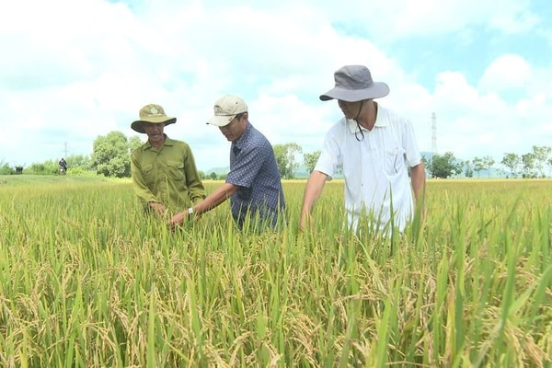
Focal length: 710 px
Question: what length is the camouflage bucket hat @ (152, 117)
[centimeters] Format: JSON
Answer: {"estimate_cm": 31}

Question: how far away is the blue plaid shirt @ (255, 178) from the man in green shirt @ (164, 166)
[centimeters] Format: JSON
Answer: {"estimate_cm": 89}

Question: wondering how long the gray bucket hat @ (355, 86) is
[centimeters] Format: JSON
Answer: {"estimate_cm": 36}

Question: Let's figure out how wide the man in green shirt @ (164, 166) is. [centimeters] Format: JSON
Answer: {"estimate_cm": 44}

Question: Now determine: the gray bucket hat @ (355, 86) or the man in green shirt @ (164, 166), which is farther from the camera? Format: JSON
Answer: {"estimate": "man in green shirt"}

